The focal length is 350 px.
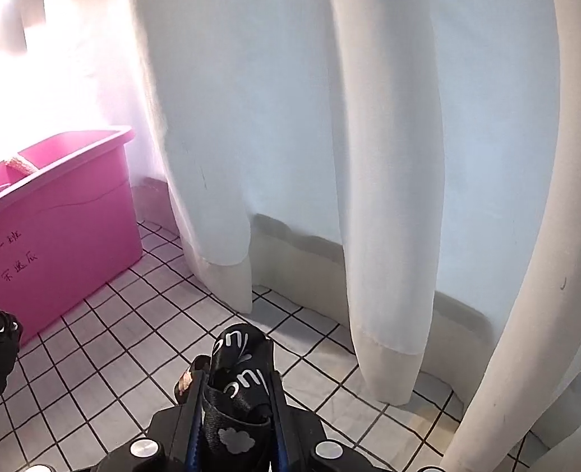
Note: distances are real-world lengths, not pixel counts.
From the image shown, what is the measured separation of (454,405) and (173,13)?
1.331 feet

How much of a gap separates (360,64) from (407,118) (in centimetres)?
3.7

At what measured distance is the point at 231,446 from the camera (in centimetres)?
8.4

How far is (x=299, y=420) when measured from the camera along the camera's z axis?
8.6cm

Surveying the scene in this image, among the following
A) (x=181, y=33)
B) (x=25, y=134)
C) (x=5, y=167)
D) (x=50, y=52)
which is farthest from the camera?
(x=25, y=134)

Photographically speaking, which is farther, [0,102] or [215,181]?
[0,102]

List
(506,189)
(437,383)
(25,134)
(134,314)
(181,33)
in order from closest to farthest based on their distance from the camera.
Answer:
(506,189) → (181,33) → (437,383) → (134,314) → (25,134)

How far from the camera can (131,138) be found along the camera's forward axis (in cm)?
36.2

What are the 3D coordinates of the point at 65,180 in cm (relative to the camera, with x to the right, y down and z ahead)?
(-23.3, -7.1, 31.0)

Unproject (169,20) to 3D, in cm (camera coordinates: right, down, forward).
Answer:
(-8.2, -17.1, 21.6)

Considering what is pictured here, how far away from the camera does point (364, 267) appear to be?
0.764 ft

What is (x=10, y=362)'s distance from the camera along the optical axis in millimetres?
114

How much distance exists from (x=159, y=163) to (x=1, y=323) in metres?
0.385

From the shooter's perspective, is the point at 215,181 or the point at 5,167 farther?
the point at 5,167

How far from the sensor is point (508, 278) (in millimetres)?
220

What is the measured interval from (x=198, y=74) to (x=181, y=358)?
263 millimetres

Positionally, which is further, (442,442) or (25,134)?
(25,134)

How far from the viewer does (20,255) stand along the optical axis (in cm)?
28.4

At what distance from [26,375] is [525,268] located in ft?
1.604

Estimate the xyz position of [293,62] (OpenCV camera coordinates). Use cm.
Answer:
(0.8, -15.1, 27.2)

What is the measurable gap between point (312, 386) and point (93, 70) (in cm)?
47.2

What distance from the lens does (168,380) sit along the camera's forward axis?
29.1 cm

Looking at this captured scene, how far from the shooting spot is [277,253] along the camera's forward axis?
377 millimetres
